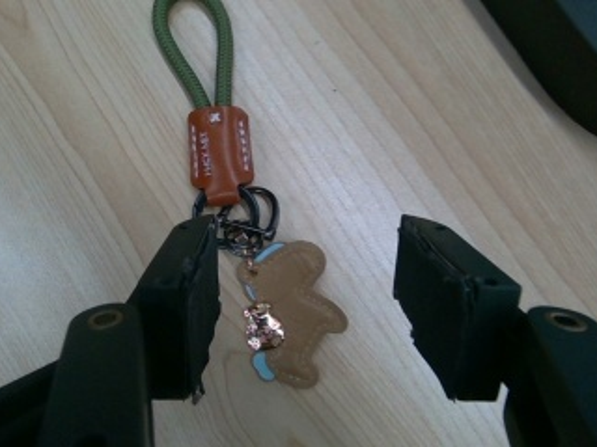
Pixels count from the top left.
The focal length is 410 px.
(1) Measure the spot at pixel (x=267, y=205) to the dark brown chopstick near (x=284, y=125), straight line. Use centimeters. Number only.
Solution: not visible
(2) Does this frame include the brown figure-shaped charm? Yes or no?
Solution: yes
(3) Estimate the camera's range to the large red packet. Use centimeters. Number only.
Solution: can't see any large red packet
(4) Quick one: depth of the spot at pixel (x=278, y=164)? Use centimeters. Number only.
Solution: 17.5
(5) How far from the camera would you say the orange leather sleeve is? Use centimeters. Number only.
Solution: 16.0
